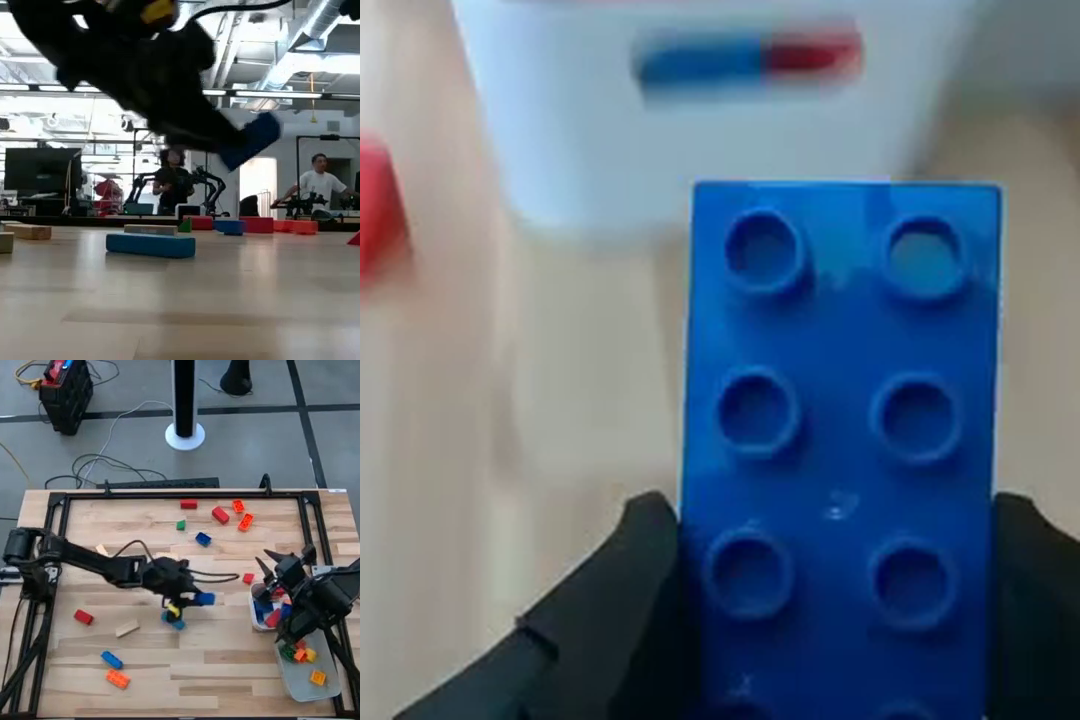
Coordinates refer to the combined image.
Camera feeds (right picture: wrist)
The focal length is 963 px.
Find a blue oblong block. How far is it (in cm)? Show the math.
Position in the image: (835, 495)
Endpoints: (680, 490), (988, 500)
Size in pixels = sqrt((988 - 680)^2 + (500 - 490)^2) = 308 px
Real size: about 3.0 cm
Depth = focal length * real size / size in pixels = 963 * 3.0 / 308 = 9.4 cm
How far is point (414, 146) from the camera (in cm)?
29.0
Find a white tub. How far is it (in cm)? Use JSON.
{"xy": [725, 84], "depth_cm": 23.6}
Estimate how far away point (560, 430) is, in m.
0.232
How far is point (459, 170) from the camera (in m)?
0.285
